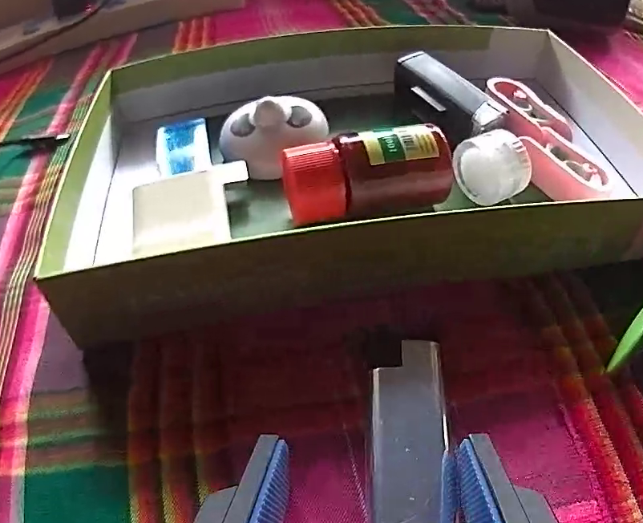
the spot at (567,49) vs the spot at (167,346) closest: the spot at (167,346)
point-to-point distance the spot at (260,155)–the spot at (567,49): 17.7 cm
closer: the spot at (219,401) or the spot at (642,124): the spot at (219,401)
camera range to the spot at (242,281): 14.2 cm
the spot at (585,349) range from camera: 14.4 cm
viewer distance to the spot at (260,155): 19.8 cm
direct distance the spot at (167,346)–the spot at (242,281): 3.5 cm
direct distance the spot at (585,349)–the spot at (219,401): 11.8 cm
